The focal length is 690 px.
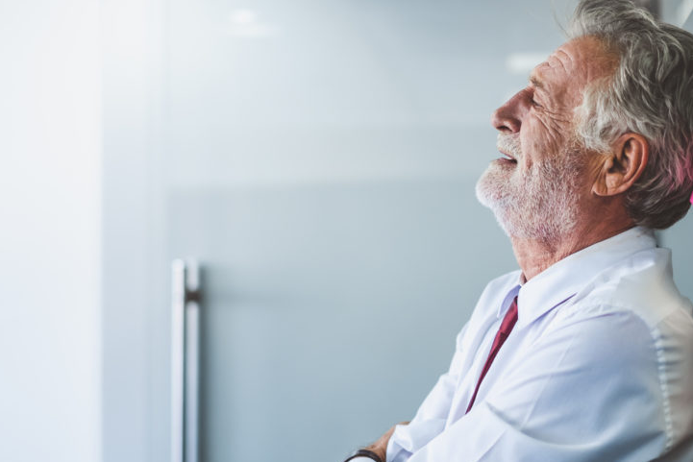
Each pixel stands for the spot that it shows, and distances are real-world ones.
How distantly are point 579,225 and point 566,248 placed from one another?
0.04m

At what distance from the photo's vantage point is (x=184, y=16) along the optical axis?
1494 mm

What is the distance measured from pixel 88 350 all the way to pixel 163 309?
0.63 feet

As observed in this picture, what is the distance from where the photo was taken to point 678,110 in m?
0.93

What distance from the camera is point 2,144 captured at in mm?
1525

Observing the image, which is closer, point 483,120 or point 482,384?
point 482,384

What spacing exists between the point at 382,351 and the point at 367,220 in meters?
0.27

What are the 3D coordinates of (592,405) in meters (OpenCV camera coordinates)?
(0.28, 0.20, 0.76)

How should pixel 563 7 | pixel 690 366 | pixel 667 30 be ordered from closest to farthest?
1. pixel 690 366
2. pixel 667 30
3. pixel 563 7

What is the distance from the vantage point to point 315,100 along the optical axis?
4.74 feet

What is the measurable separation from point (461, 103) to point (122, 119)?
2.33ft

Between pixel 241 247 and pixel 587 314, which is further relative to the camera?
pixel 241 247

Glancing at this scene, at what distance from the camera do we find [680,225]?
4.11ft

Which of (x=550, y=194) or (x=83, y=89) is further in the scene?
(x=83, y=89)

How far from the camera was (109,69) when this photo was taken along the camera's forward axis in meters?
1.49

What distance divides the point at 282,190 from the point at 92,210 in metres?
0.42

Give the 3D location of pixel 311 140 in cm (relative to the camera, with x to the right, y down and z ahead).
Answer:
(-7, -19, 145)

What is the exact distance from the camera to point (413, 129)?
55.7 inches

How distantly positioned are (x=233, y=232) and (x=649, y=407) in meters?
0.93

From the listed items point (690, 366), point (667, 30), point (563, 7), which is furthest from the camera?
point (563, 7)

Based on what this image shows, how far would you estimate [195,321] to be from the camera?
4.74 feet

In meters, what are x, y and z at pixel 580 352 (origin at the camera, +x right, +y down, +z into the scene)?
(0.27, 0.14, 0.78)

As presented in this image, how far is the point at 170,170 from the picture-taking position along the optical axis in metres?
1.48
